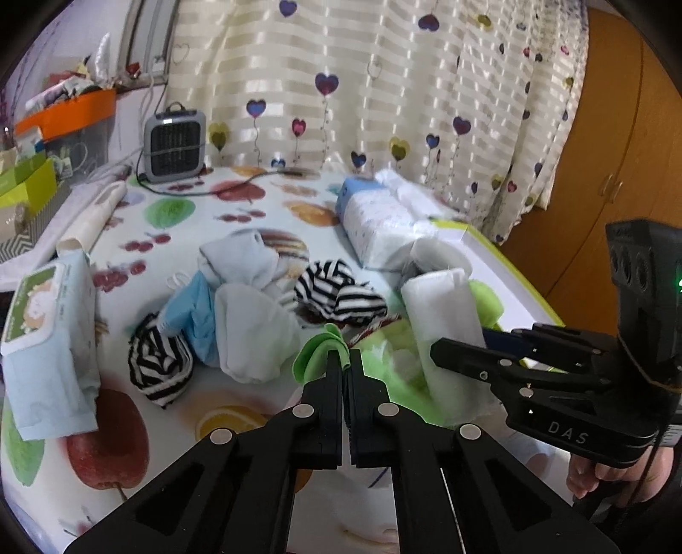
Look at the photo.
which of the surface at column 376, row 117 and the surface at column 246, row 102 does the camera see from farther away surface at column 376, row 117
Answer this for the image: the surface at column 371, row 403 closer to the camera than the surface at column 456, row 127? Yes
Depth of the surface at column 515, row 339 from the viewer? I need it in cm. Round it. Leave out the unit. 14
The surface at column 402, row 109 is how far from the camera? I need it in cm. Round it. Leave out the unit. 60
